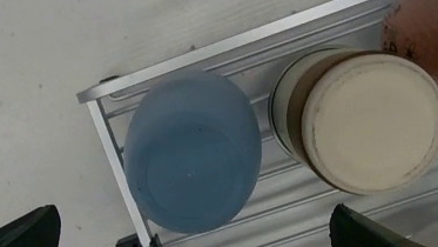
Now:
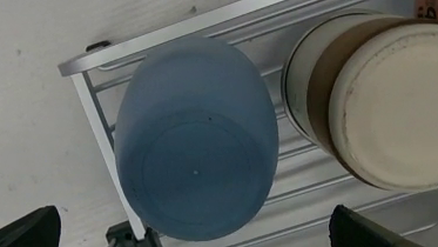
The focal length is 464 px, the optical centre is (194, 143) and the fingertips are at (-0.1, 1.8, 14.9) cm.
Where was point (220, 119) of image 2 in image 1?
[208, 129]
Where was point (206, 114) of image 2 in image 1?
[197, 126]
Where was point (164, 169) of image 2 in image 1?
[164, 172]
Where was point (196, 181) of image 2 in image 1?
[190, 181]
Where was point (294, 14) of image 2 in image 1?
[278, 50]
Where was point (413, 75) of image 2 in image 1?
[368, 96]
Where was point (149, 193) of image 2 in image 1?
[152, 193]
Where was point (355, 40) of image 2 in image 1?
[322, 68]
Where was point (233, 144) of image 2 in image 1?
[219, 148]
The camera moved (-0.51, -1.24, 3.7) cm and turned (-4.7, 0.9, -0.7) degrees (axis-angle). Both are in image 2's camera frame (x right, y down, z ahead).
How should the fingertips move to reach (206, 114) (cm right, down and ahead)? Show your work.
Match in image 1: (197, 126)
Lens distortion: small
With the camera's turn undone = (197, 126) rotated by (4.7, -0.9, 0.7) degrees = (190, 88)
Parallax in y = 88 - 114 = -26 px
Pixels from centre = 88 - 143 = -55 px
Depth = (focal length * move down - pixels from centre * move ahead) / parallax = (464 * (-1.24) - (-55) * 3.7) / (-26) = (-575.36 - (-203.5)) / (-26) = -371.86 / (-26) = 14.3 cm
Right of the camera = (x - centre x) * depth / focal length = (206 - 194) * 14.3 / 464 = 0.4 cm
Down from the camera = (y - centre y) * depth / focal length = (114 - 143) * 14.3 / 464 = -0.9 cm
From the fingertips = (right, down, depth) - fingertips = (0.4, -0.9, 14.3) - (-0.1, 1.8, 14.9) = (0.5, -2.7, -0.6) cm
Between the fingers? no
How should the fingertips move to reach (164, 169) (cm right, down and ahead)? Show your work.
Match in image 1: (164, 172)
Lens distortion: small
With the camera's turn undone = (164, 172) rotated by (4.7, -0.9, 0.7) degrees = (157, 133)
Parallax in y = 133 - 169 = -36 px
Pixels from centre = 133 - 143 = -10 px
Depth = (focal length * move down - pixels from centre * move ahead) / parallax = (464 * (-1.24) - (-10) * 3.7) / (-36) = (-575.36 - (-37)) / (-36) = -538.36 / (-36) = 15.0 cm
Right of the camera = (x - centre x) * depth / focal length = (164 - 194) * 15.0 / 464 = -1.0 cm
Down from the camera = (y - centre y) * depth / focal length = (169 - 143) * 15.0 / 464 = 0.8 cm
From the fingertips = (right, down, depth) - fingertips = (-1.0, 0.8, 15.0) - (-0.1, 1.8, 14.9) = (-0.9, -1.0, 0.1) cm
Between the fingers? maybe
